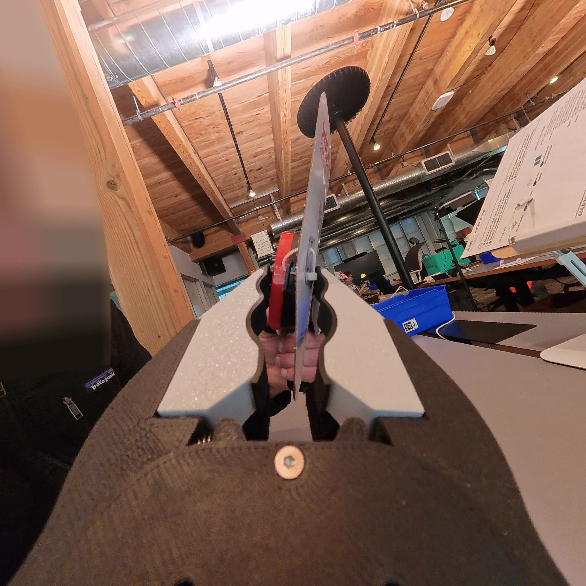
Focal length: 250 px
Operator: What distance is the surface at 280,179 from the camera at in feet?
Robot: About 14.4ft.
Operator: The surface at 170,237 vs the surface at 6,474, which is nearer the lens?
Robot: The surface at 6,474.
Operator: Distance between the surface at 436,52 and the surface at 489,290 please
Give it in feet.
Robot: About 10.7ft.
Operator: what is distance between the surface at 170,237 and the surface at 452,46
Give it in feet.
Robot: About 16.9ft.
